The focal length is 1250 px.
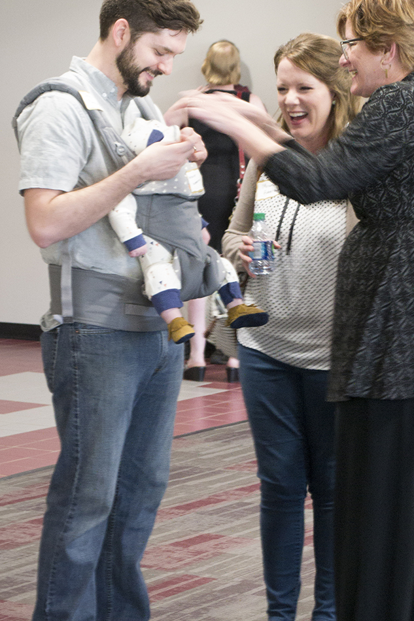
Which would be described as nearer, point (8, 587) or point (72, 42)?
point (8, 587)

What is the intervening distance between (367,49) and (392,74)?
3.0 inches

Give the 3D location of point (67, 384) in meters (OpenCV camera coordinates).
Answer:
(-0.30, 0.16, 2.67)

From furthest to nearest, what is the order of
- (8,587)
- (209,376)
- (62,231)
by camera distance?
(209,376) → (8,587) → (62,231)

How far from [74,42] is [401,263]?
279 inches

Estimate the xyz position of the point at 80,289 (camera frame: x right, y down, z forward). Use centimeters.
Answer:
(-27, -5, 265)

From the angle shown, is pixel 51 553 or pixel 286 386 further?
pixel 286 386

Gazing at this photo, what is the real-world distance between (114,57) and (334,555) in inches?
47.3

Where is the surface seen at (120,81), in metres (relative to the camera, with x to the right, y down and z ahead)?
(-0.19, -0.50, 2.72)

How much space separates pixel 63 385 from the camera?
8.80ft

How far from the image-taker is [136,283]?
2702mm

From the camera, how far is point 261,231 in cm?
327

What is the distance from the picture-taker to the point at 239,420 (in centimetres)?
657

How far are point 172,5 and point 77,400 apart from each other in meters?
0.86

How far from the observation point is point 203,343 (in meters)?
8.04

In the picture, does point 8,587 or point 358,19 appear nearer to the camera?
point 358,19

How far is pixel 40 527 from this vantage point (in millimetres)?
4498

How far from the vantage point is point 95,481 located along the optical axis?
266 centimetres

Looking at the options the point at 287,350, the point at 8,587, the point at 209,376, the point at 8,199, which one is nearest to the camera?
the point at 287,350

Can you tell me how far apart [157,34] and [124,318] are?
61cm

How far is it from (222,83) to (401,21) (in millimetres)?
5565

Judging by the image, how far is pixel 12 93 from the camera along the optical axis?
951cm

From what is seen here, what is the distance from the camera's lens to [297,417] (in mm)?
3233
